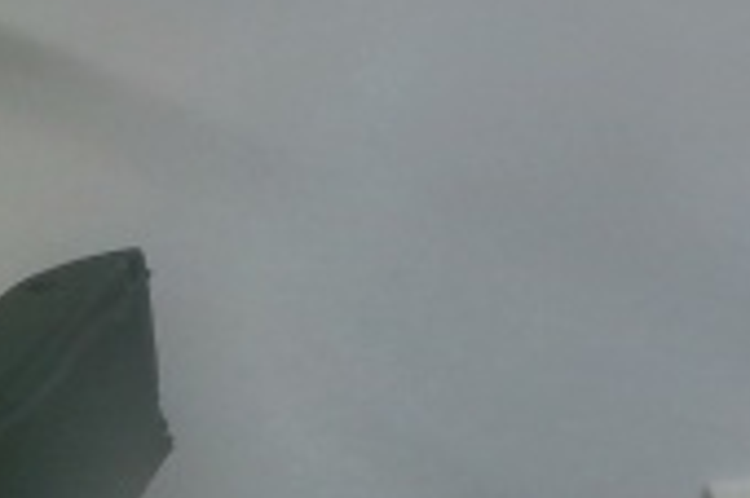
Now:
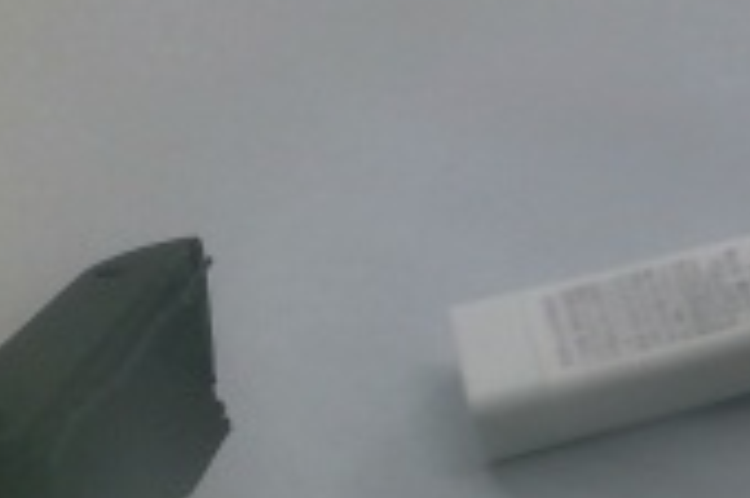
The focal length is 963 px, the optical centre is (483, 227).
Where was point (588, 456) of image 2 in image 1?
out of view
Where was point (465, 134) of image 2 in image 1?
[678, 290]
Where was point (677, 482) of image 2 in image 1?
out of view
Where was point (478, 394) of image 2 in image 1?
out of view
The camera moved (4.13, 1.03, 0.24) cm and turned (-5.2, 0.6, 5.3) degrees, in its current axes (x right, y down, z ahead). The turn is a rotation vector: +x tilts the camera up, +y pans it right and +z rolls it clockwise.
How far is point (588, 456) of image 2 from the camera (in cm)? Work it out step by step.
In image 1: out of view, so can't triangulate
Depth ≈ 15.1 cm
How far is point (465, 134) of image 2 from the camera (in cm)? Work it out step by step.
In image 1: (678, 290)
Lens distortion: small
Corrected for the turn = (678, 290) rotated by (5.2, -0.6, -5.3) degrees = (668, 185)
Disparity in x = 668 - 465 = 203 px
Pixels from centre = 668 - 483 = 185 px
Depth = (focal length * move right - pixels from centre * move ahead) / disparity = (963 * 4.13 - 185 * 0.24) / 203 = (3977.19 - 44.4) / 203 = 3932.79 / 203 = 19.4 cm
